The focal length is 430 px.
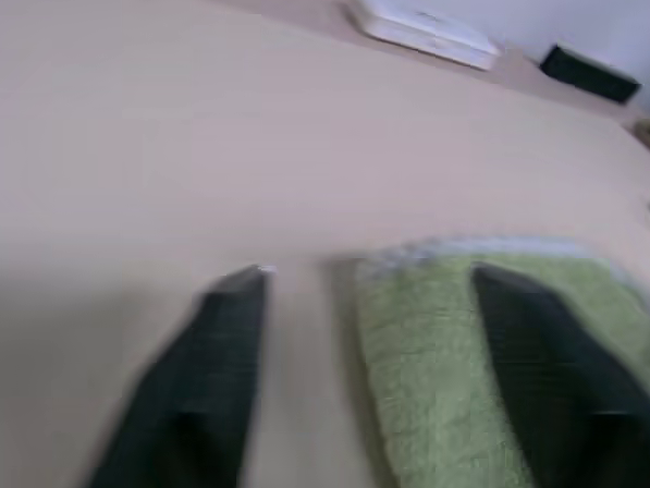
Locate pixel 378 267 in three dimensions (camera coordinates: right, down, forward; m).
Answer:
(0.021, 0.009, 0.169)

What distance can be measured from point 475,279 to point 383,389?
0.06 meters

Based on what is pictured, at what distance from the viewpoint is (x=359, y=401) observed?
141mm

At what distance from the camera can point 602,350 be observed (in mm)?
69

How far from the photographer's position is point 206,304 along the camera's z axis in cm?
8.1

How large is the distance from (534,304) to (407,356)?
0.232ft

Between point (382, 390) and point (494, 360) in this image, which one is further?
point (382, 390)

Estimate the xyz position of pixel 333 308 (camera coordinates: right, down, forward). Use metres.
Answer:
(0.003, 0.025, 0.166)

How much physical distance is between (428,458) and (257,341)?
71 mm

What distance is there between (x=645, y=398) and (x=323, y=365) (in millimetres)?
97

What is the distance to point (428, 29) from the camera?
486 mm

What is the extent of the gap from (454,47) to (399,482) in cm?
50.5

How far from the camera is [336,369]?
5.76 inches

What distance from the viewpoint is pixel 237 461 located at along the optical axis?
0.247 feet

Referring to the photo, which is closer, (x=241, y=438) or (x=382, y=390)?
(x=241, y=438)

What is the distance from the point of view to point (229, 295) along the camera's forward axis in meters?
0.08

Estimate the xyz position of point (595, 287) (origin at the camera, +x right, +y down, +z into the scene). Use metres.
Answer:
(0.127, 0.020, 0.199)

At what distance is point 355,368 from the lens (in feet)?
0.49

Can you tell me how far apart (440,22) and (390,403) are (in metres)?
0.52

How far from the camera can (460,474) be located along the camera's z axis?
126mm
